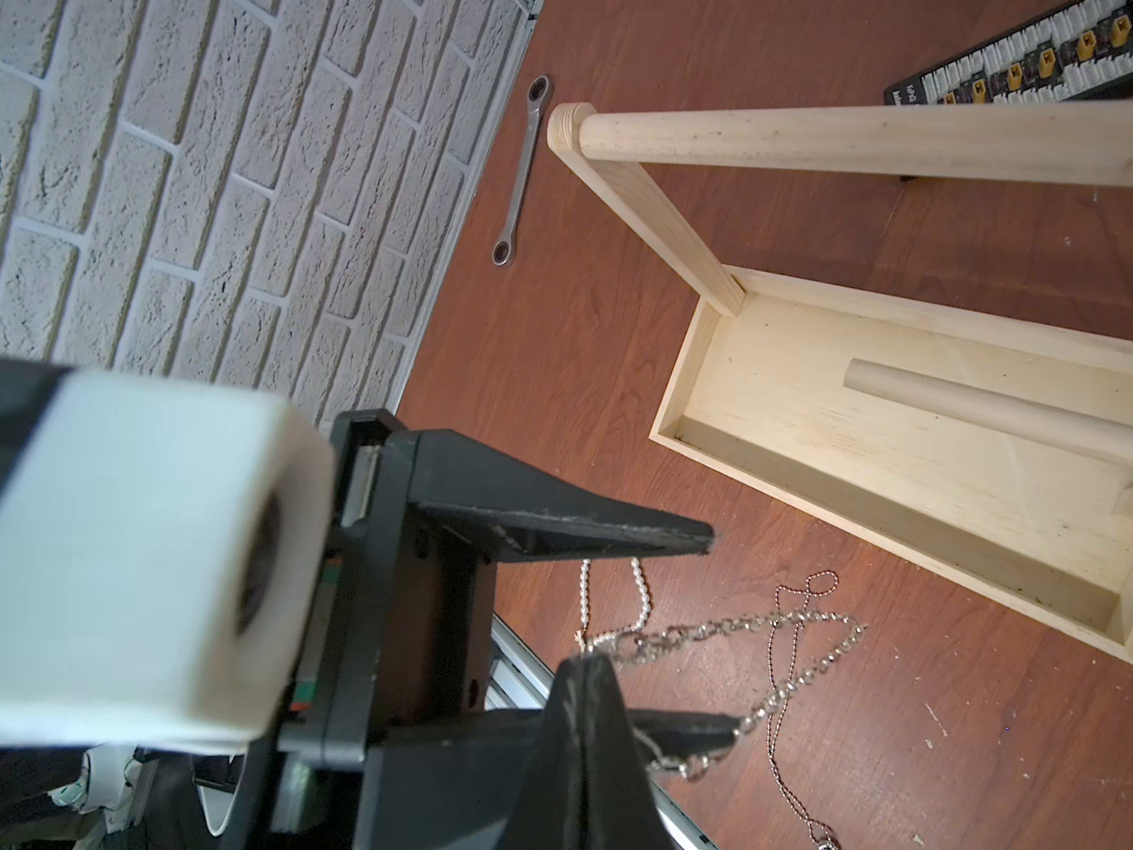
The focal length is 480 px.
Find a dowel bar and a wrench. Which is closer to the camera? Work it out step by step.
Dowel bar: at (1087, 435), depth ≈ 18.2 cm
Wrench: at (539, 93), depth ≈ 59.6 cm
Depths: 18.2 < 59.6
Answer: dowel bar
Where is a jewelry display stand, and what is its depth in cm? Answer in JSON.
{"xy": [813, 411], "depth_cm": 37.2}
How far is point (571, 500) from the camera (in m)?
0.122
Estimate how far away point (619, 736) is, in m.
0.072
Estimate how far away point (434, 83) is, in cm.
63.9
